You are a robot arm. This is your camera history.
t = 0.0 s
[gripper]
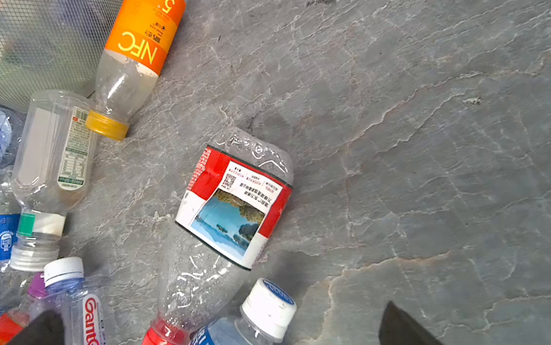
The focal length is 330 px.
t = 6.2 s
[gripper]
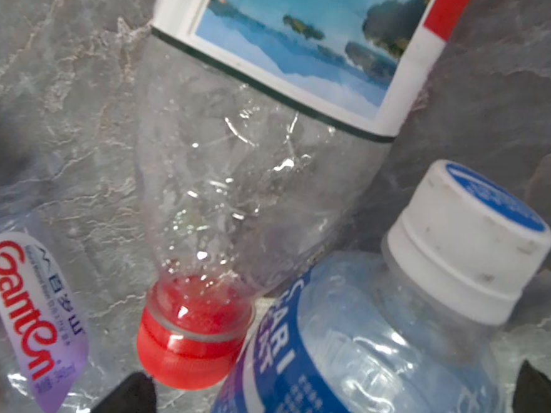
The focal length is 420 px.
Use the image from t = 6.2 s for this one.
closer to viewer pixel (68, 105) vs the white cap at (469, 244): The white cap at (469, 244).
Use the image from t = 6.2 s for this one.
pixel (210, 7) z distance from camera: 92 mm.
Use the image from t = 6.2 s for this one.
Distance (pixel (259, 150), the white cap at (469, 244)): 49 mm.
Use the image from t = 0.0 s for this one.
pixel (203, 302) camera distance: 235 mm.
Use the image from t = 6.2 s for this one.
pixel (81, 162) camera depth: 182 mm.
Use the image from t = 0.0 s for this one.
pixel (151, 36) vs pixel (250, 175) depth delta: 41 mm.
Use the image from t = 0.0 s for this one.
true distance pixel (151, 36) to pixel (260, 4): 113 mm.
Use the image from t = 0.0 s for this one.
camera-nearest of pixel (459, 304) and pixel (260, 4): Pixel (459, 304).
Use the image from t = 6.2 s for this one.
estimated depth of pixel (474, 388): 94 mm.
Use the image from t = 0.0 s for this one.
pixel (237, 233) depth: 236 mm.
